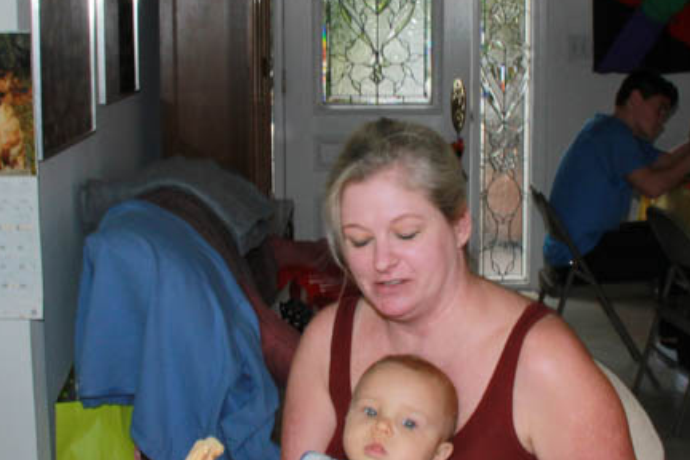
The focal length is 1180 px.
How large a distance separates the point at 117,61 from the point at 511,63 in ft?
10.7

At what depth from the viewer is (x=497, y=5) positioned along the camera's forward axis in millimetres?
6542

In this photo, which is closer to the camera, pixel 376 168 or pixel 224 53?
pixel 376 168

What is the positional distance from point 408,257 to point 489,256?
204 inches

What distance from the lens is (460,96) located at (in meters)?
6.50

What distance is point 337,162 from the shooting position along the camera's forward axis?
1760mm

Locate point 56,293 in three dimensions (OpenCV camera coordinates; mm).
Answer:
(-738, 162, 3041)

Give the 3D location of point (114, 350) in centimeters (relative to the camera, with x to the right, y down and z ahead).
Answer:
(-56, 29, 287)

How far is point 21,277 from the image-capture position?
282 centimetres

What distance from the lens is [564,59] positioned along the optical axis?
258 inches

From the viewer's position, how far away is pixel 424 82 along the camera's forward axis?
6.56 meters

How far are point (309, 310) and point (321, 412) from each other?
2.12m

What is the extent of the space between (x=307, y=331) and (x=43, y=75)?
134 centimetres

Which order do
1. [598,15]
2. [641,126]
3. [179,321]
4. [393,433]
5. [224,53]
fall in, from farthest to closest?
[598,15]
[641,126]
[224,53]
[179,321]
[393,433]

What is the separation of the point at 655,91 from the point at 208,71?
1.93 meters

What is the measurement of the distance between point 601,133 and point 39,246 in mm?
2887

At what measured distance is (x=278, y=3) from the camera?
6452 millimetres

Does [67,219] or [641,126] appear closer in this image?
[67,219]

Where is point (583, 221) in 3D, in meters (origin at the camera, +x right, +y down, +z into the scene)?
(1.02, -0.04, 5.04)

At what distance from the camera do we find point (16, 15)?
2752 mm

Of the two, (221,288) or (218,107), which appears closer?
(221,288)

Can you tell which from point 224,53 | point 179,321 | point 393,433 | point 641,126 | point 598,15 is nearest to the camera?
point 393,433

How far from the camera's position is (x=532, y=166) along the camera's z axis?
6.65m
